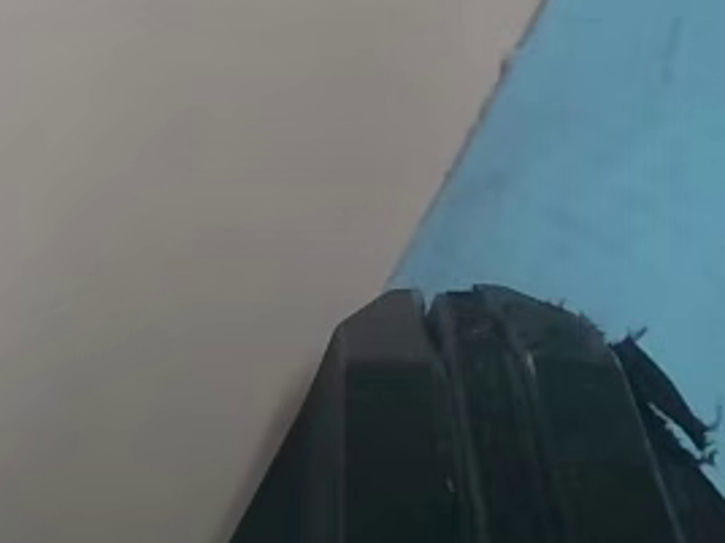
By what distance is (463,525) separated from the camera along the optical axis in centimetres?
6.0

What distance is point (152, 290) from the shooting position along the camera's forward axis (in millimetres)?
103

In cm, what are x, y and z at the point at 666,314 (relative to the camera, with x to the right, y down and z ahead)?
(2.8, 0.4, 9.7)

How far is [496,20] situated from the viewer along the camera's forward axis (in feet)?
0.393

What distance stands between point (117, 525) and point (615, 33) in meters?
0.069

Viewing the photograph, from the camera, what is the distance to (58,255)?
10.5 cm

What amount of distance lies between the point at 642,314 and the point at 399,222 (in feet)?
0.086

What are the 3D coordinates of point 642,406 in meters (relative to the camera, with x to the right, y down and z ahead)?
(0.019, 0.009, 0.073)

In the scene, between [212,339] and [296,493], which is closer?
[296,493]

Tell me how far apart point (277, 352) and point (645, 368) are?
0.110 feet

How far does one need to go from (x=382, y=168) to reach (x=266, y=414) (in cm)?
2.9

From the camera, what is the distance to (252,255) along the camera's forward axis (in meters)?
0.106

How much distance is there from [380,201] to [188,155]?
0.067 ft

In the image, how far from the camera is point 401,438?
0.215 feet

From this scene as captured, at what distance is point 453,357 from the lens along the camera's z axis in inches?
2.81

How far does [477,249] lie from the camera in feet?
0.329

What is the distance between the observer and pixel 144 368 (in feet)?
0.326

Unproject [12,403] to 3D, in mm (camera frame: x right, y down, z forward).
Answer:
(-32, 12, 97)

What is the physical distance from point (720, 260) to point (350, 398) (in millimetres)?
47

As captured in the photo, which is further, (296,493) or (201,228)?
(201,228)
